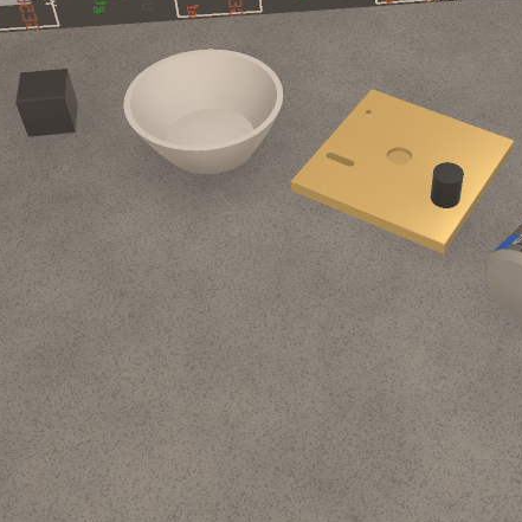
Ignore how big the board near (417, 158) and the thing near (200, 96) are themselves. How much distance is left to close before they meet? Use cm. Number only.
3
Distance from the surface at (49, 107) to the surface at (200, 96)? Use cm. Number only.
11
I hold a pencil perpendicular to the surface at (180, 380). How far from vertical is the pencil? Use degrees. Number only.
0
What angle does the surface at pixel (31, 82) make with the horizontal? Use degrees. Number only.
0
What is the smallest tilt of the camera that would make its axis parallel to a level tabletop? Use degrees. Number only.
49
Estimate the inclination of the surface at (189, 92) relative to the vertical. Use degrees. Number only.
29
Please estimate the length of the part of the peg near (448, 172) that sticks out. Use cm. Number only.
2
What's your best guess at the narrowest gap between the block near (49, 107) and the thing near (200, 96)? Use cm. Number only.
5
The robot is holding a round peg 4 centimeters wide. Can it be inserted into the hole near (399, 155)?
No.
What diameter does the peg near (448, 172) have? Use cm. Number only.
2
